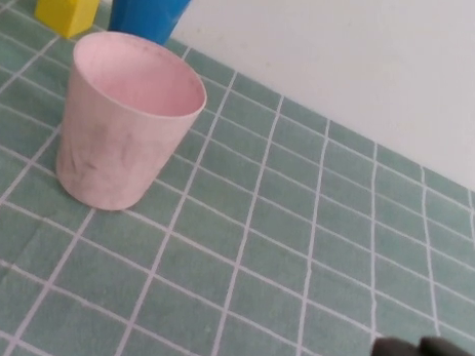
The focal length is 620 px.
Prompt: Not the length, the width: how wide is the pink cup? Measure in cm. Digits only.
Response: 6.8

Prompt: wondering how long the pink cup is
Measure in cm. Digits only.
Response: 10.4

